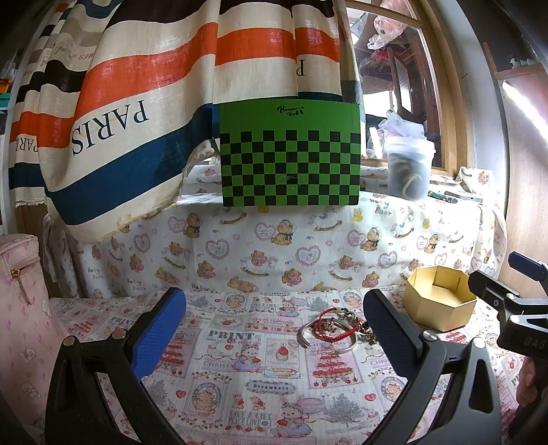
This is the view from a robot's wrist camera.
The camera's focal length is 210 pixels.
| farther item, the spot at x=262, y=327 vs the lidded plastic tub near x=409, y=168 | lidded plastic tub near x=409, y=168 |
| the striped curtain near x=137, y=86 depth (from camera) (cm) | 19.8 |
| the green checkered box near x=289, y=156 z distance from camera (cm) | 23.5 |
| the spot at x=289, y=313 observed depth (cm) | 26.4 |
